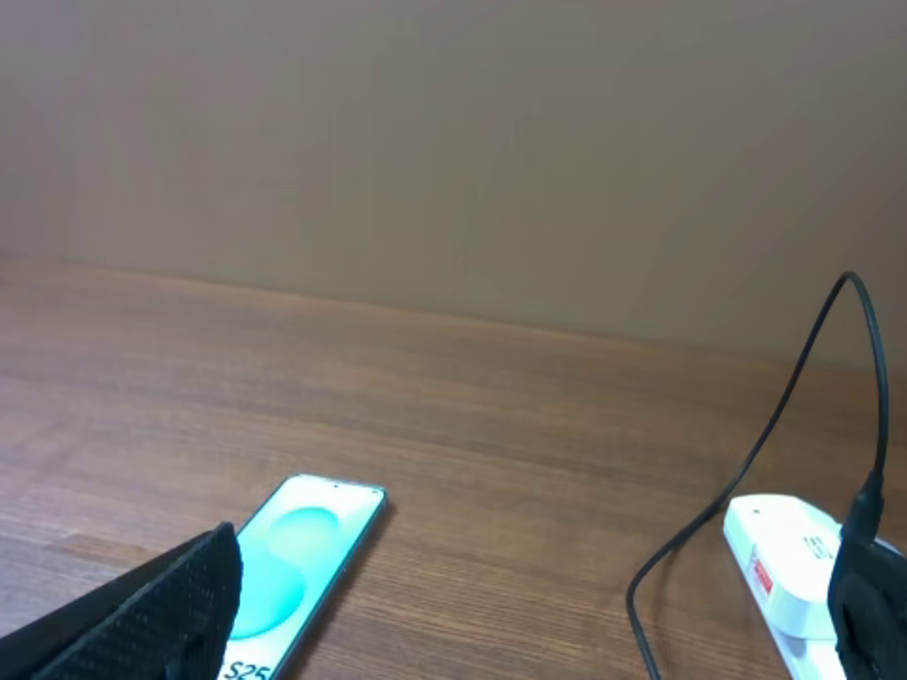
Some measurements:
Determine the left-right offset of the phone from the fingertips. (in centimetres)
Answer: Left 13.2 centimeters
What distance along the pointing axis separates the jaws from the phone (centimetres)?
Answer: 19.6 centimeters
